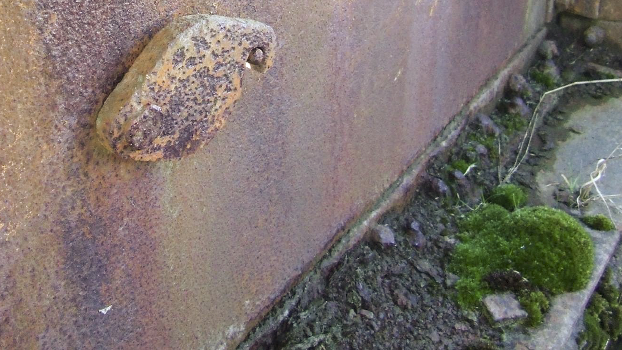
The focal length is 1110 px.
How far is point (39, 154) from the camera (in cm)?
75.6
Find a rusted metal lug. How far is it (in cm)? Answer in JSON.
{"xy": [183, 86], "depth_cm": 80.4}
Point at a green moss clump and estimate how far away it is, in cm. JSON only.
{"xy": [522, 249], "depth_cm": 133.6}
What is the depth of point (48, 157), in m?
0.77
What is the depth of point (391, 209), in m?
1.40
